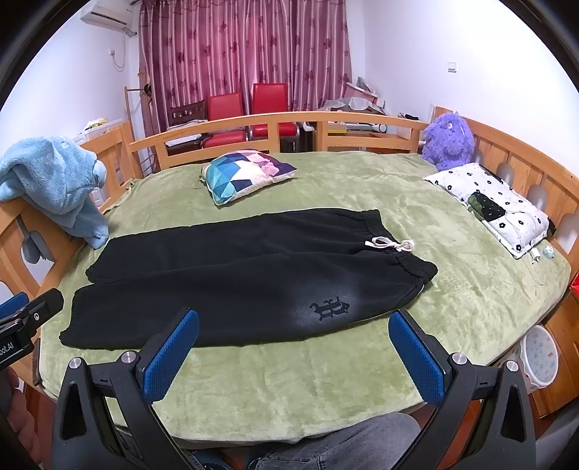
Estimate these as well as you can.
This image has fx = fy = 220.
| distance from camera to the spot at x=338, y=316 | 39.6 centimeters |
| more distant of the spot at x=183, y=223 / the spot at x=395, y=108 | the spot at x=395, y=108 |
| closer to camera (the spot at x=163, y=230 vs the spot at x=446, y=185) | the spot at x=163, y=230 |
